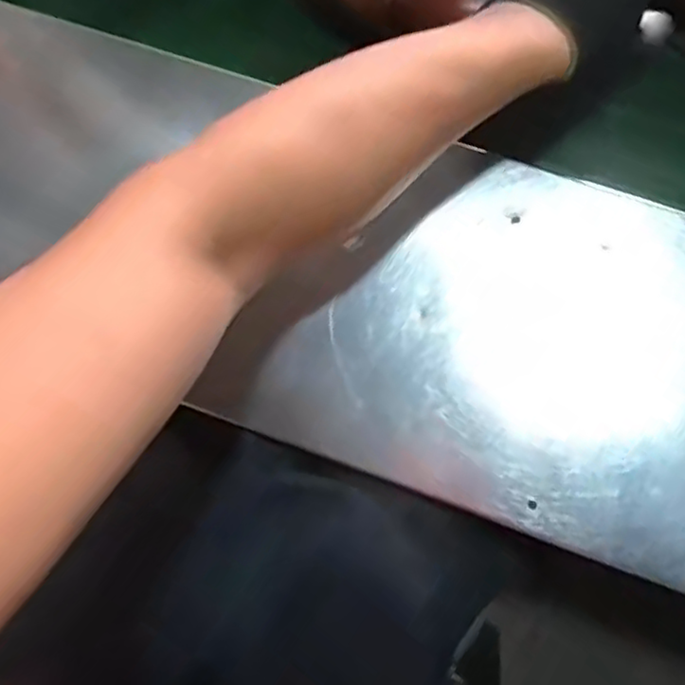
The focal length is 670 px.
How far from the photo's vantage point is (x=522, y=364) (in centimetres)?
42.0

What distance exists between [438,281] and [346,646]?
239 mm

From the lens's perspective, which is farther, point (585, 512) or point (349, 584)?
point (349, 584)

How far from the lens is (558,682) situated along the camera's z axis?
124.0 cm

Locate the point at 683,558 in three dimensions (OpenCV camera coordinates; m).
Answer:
(0.198, 0.124, 0.387)

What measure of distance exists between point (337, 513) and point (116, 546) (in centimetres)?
13.2

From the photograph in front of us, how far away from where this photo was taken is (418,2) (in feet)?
1.419

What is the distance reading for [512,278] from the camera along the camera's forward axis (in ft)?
1.395

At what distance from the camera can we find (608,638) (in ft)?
3.997

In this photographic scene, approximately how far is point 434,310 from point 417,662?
228 mm

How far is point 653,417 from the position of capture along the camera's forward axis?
1.310 ft

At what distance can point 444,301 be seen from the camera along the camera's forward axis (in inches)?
16.87

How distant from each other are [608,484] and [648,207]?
178 mm

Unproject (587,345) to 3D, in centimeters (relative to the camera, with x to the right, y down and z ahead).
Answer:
(15.7, 0.3, 41.4)

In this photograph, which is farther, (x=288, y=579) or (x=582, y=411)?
(x=288, y=579)

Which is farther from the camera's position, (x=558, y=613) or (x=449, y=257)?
(x=558, y=613)

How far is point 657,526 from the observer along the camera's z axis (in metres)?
0.392

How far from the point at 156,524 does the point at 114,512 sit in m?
0.026

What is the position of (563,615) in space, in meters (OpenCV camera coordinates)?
(0.406, 0.485, 1.264)

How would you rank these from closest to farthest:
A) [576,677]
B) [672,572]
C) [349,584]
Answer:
1. [672,572]
2. [349,584]
3. [576,677]

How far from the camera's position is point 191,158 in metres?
0.285

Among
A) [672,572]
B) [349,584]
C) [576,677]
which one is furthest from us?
[576,677]

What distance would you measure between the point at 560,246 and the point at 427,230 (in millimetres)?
89
